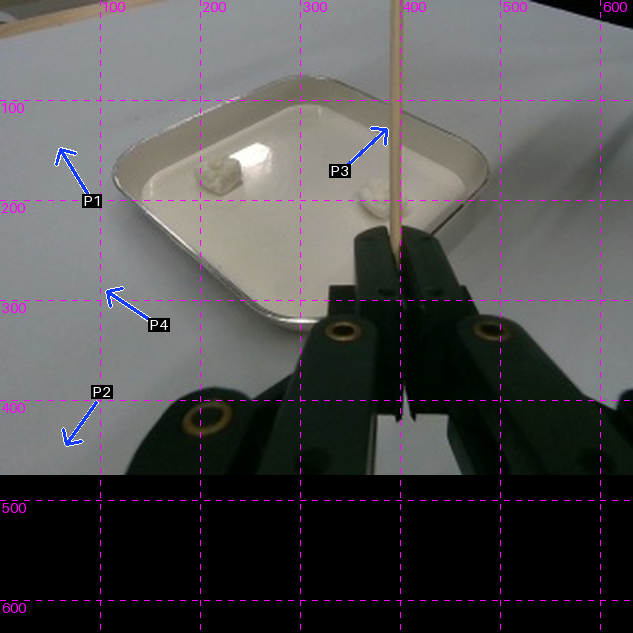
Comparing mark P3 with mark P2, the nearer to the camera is mark P2.
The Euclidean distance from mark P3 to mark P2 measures 216 millimetres.
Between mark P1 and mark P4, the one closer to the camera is mark P4.
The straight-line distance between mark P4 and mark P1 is 118 millimetres.
